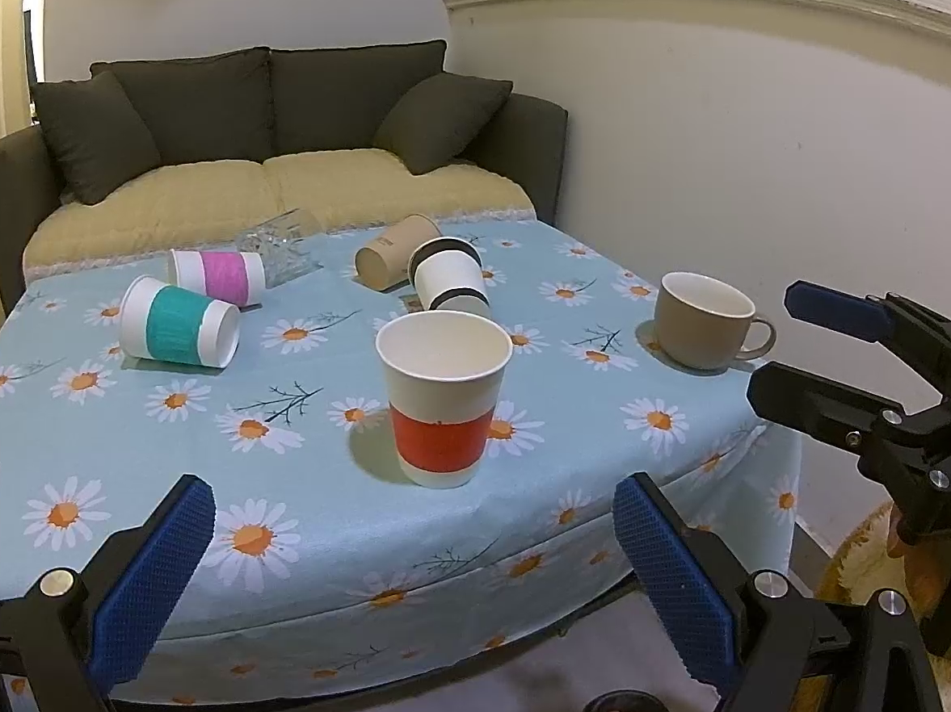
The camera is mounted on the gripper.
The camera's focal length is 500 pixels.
1. Of the teal-banded cup located at <170, 323> and the beige mug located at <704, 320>, how many sit further left in the photo than the beige mug: one or none?
[1] none [2] one
[2]
2. Measuring x from the photo's centre, increasing to the left, is the beige mug's horizontal error negative or positive?
[1] negative [2] positive
[1]
3. Which one, the teal-banded cup located at <170, 323> or the red-banded cup located at <443, 359>, is not the rightmost of the two?
[1] the red-banded cup [2] the teal-banded cup
[2]
